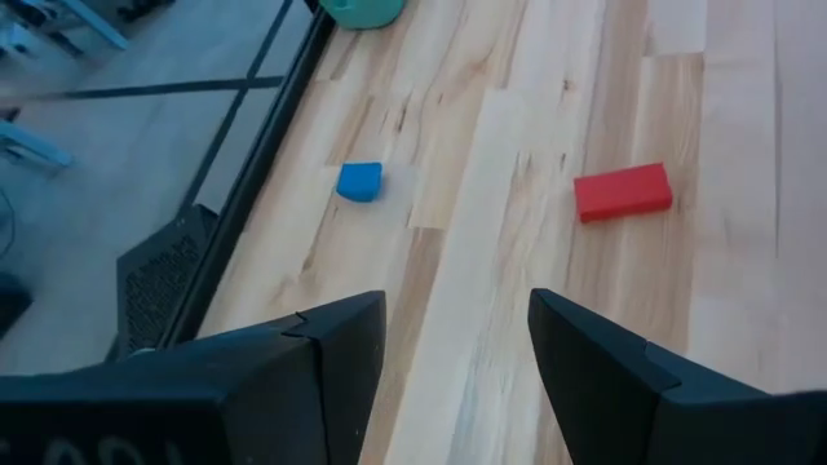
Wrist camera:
(1) If the camera wanted to lean toward the red block @ column 629, row 191, which way would it lean, right or left?
Solution: Right.
(2) With x increasing to the right across the image, is the x-coordinate of the small blue cube @ column 359, row 176 greater than that of the red block @ column 629, row 191?
Solution: No.
